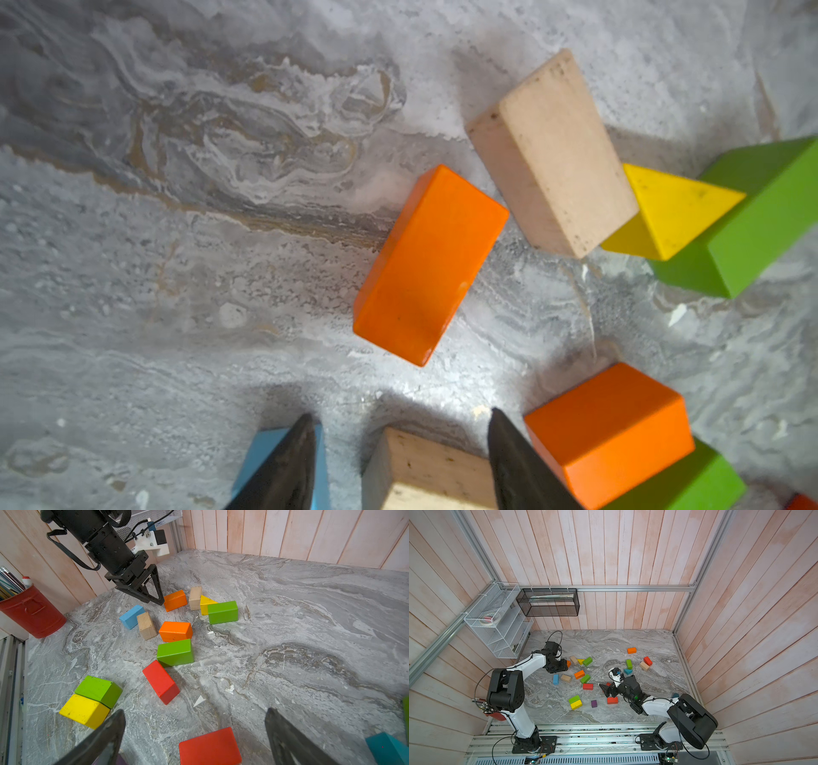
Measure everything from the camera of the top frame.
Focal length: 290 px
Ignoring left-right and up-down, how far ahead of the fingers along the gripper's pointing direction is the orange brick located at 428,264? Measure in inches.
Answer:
0.8
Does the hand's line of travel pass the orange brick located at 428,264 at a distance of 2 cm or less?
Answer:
no
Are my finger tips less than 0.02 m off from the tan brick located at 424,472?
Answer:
no
